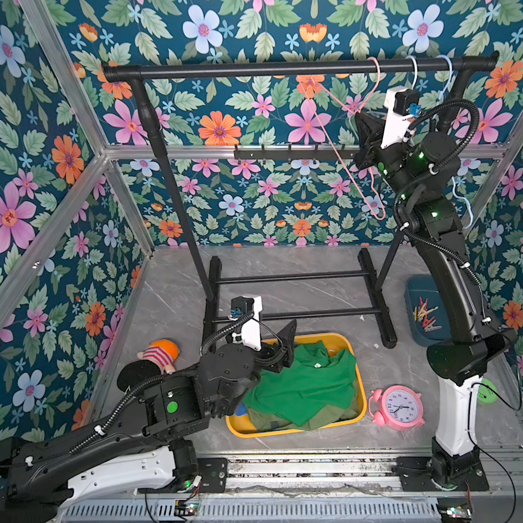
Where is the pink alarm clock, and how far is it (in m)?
(390, 407), 0.831 m
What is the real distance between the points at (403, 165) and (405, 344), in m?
0.60
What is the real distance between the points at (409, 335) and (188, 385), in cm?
73.9
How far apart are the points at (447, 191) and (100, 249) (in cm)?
114.0
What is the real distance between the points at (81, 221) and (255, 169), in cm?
52.0
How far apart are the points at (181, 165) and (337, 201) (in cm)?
52.5
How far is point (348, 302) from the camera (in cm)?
107.4
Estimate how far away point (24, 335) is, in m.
0.70
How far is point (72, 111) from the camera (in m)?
0.84
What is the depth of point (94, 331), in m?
0.95
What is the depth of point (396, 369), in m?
0.93
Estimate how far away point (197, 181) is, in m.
1.04
